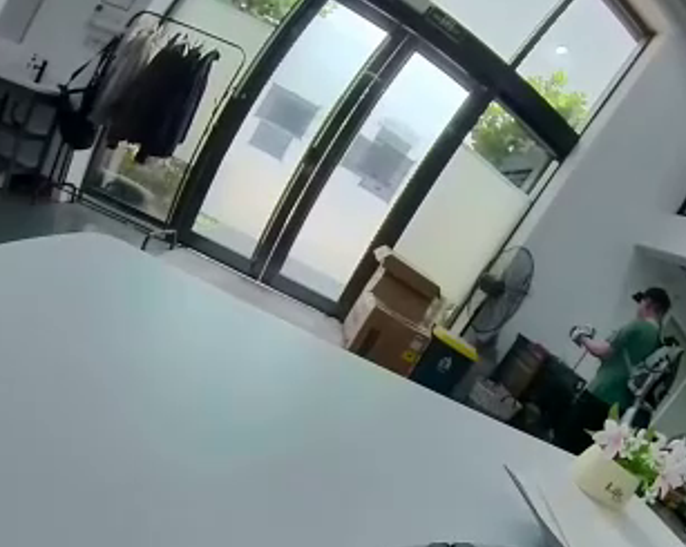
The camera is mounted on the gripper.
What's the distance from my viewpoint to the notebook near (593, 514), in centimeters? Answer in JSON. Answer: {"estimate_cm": 31.7}
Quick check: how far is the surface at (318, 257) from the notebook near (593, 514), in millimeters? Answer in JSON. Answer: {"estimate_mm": 2847}
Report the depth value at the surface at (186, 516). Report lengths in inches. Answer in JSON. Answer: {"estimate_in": 6.1}
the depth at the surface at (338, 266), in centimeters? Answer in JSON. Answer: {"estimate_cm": 308.0}
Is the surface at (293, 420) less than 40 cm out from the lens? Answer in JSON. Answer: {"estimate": true}
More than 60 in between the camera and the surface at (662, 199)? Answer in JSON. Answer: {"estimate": true}
